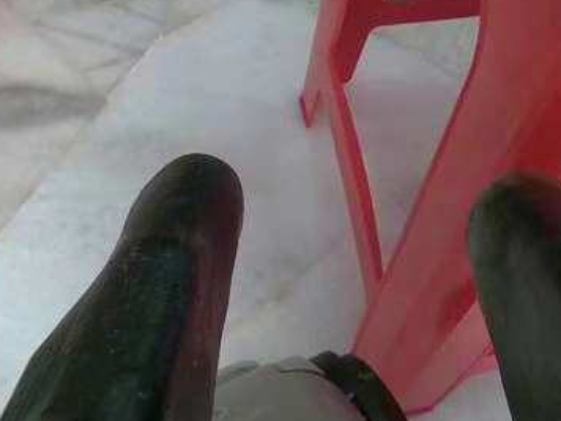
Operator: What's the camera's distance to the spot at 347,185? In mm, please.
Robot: Approx. 521 mm
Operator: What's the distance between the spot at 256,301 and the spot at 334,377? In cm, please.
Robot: Approx. 37.5 cm
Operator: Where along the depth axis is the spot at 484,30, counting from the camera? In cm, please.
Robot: Approx. 23.6 cm
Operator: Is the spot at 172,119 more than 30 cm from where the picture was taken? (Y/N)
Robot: Y
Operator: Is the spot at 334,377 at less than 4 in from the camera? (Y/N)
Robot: N
